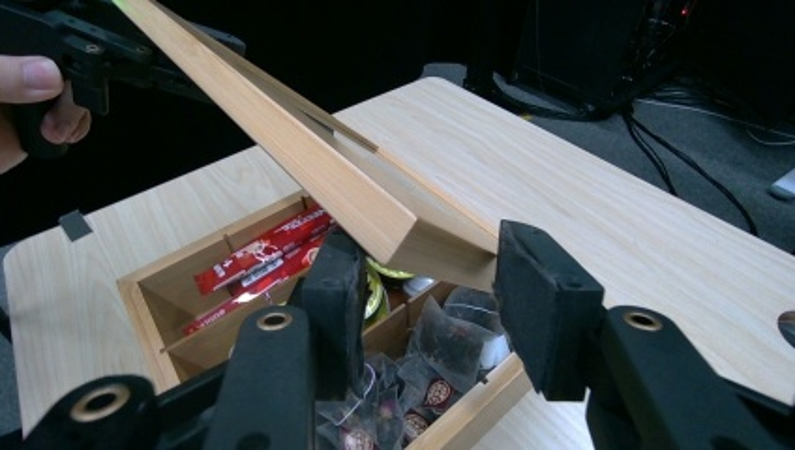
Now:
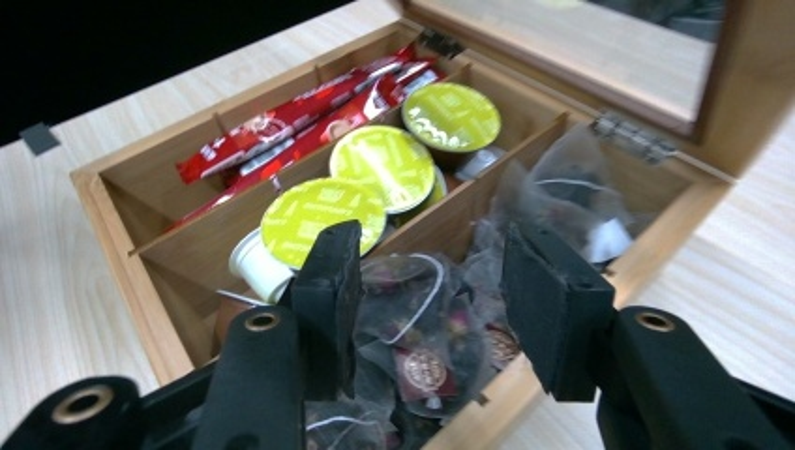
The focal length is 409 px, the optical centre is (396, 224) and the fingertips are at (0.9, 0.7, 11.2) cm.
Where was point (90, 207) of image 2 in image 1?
[132, 311]
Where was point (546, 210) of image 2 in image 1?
[455, 328]
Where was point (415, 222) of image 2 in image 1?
[369, 330]
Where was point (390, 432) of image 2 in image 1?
out of view
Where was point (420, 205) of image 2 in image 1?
[373, 316]
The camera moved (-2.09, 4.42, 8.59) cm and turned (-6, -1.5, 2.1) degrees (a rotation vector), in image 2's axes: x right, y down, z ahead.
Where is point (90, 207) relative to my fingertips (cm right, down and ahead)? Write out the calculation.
Match in image 1: (132, 311)
Lens distortion: small
With the camera's turn undone = (132, 311) rotated by (6, 1.5, -2.1) degrees = (154, 275)
Shift in y = 275 - 207 = 68 px
Pixels from centre = 275 - 224 = 51 px
Depth = (focal length × move down - pixels from centre × move ahead) / shift = (409 × 4.42 - 51 × 8.59) / 68 = (1807.78 - 438.09) / 68 = 1369.69 / 68 = 20.1 cm
Right of the camera ≈ -15.2 cm
Down from the camera ≈ -0.9 cm
Offset = (right, down, depth) - fingertips = (-15.2, -0.9, 20.1) - (0.9, 0.7, 11.2) = (-16.1, -1.6, 8.9) cm
Would closing now pinch that exact spot? no
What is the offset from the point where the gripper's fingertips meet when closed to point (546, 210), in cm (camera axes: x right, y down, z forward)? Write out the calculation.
Match in image 1: (455, 328)
Lens distortion: small
With the camera's turn undone = (455, 328) rotated by (6, 1.5, -2.1) degrees = (468, 281)
Shift in x = 468 - 546 = -78 px
Pixels from centre = 468 - 396 = 72 px
Depth = (focal length × move right - pixels from centre × move ahead) / shift = (409 × (-2.09) - 72 × 8.59) / (-78) = (-854.81 - 618.48) / (-78) = -1473.29 / (-78) = 18.9 cm
Right of the camera = (x - centre x) × depth / focal length = (546 - 396) × 18.9 / 409 = 6.9 cm
Down from the camera = (y - centre y) × depth / focal length = (210 - 224) × 18.9 / 409 = -0.6 cm
Offset = (right, down, depth) - fingertips = (6.9, -0.6, 18.9) - (0.9, 0.7, 11.2) = (6.0, -1.3, 7.7) cm
Would closing now pinch that exact spot? no
